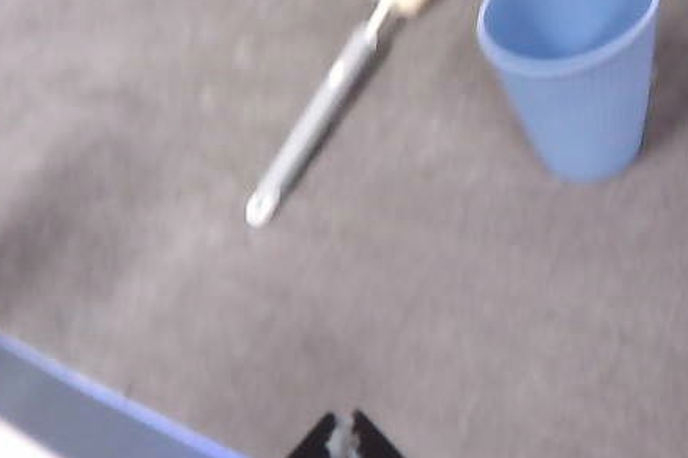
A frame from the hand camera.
Is the cup right of the gripper or left of it? Use a full sentence.
To bring the tool in line with the cup, nudge it right.
sideways move needed to align with the grey handle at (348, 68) (mm)? Roughly is fine. Use a full sentence.
Taken left-right from the claw, the grey handle is located 4 mm right.
What forward distance along the gripper's axis separates the fingertips from the cup (mm)? Roughly is fine. Use a full sentence.
To be level with the cup, the gripper must still advance 295 mm.
how far forward must the claw go to be level with the grey handle
[mm] Roughly is fine. Use a full sentence.
The gripper's remaining advance to be level with the grey handle is 409 mm.
Am I supposed to move up or down in my camera frame to point at the cup? Use a full sentence.
To face the cup head-on, the arm should shift in its camera frame up.
